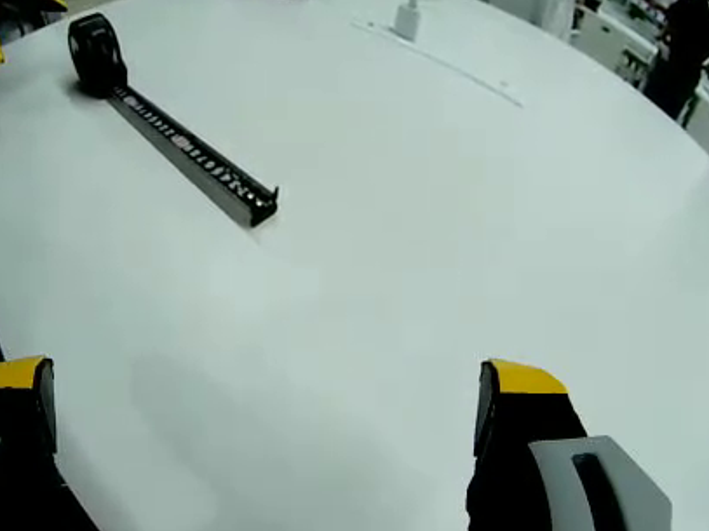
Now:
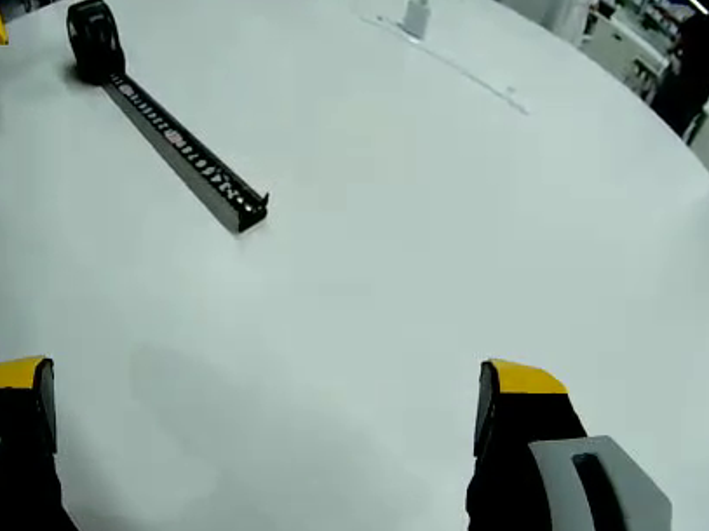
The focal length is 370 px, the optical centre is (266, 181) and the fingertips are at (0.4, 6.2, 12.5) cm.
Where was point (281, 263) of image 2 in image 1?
[291, 259]
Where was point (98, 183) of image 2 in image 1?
[107, 188]
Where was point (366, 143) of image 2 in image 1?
[368, 141]
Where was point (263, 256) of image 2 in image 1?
[275, 250]
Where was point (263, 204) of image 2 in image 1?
[274, 198]
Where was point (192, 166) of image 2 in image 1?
[201, 167]
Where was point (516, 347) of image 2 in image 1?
[521, 347]
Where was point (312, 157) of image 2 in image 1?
[316, 156]
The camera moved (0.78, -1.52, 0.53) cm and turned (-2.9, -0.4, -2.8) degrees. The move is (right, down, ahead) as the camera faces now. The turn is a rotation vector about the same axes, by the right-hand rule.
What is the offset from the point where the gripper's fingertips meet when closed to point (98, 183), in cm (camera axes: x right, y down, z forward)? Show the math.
In image 1: (107, 188)
Lens distortion: small
With the camera's turn undone = (107, 188) rotated by (2.9, 0.4, 2.8) degrees = (110, 162)
Parallax in y = 162 - 183 = -21 px
Pixels from centre = 162 - 181 = -19 px
Depth = (focal length · move down - pixels from centre · move ahead) / parallax = (370 · (-1.52) - (-19) · 0.53) / (-21) = (-562.4 - (-10.07)) / (-21) = -552.33 / (-21) = 26.3 cm
Right of the camera ≈ -12.9 cm
Down from the camera ≈ 0.2 cm
From the fingertips = (right, down, depth) - fingertips = (-12.9, 0.2, 26.3) - (0.4, 6.2, 12.5) = (-13.3, -6.0, 13.8) cm
Would the fingertips close on that exact spot? no
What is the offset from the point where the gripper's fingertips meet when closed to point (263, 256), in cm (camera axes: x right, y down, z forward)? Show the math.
In image 1: (275, 250)
Lens distortion: small
With the camera's turn undone = (275, 250) rotated by (2.9, 0.4, 2.8) degrees = (275, 231)
Parallax in y = 231 - 256 = -25 px
Pixels from centre = 231 - 181 = 50 px
Depth = (focal length · move down - pixels from centre · move ahead) / parallax = (370 · (-1.52) - 50 · 0.53) / (-25) = (-562.4 - 26.5) / (-25) = -588.9 / (-25) = 23.6 cm
Right of the camera = (x - centre x) · depth / focal length = (263 - 266) · 23.6 / 370 = -0.2 cm
Down from the camera = (y - centre y) · depth / focal length = (256 - 181) · 23.6 / 370 = 4.8 cm
From the fingertips = (right, down, depth) - fingertips = (-0.2, 4.8, 23.6) - (0.4, 6.2, 12.5) = (-0.6, -1.4, 11.1) cm
Would the fingertips close on that exact spot? no
